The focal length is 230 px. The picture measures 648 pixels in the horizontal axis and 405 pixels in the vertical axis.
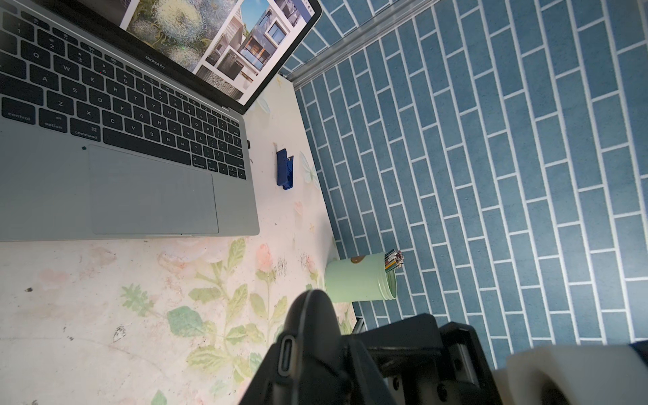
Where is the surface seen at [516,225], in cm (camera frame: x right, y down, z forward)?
(47.5, 1.8, 53.7)

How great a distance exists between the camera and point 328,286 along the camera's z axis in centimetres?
58.1

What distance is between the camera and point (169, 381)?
249 mm

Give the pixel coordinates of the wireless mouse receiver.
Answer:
[248,144]

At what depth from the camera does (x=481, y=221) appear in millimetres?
564

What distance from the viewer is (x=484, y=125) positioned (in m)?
0.53

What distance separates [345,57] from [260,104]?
0.976 ft

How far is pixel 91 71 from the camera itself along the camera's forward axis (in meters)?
0.24

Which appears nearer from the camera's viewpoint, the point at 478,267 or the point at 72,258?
the point at 72,258

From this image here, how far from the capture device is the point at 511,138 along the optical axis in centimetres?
51.4

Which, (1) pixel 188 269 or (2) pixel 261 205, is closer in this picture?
(1) pixel 188 269

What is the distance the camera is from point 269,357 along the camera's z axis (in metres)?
0.07

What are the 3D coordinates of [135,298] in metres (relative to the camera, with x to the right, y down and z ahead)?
(-0.185, 0.078, 0.232)

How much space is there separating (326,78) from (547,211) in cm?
62.7

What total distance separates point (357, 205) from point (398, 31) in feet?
1.40

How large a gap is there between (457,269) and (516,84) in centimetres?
42.3

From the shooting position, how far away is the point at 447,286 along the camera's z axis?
0.63 m

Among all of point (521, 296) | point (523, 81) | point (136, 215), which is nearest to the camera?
point (136, 215)
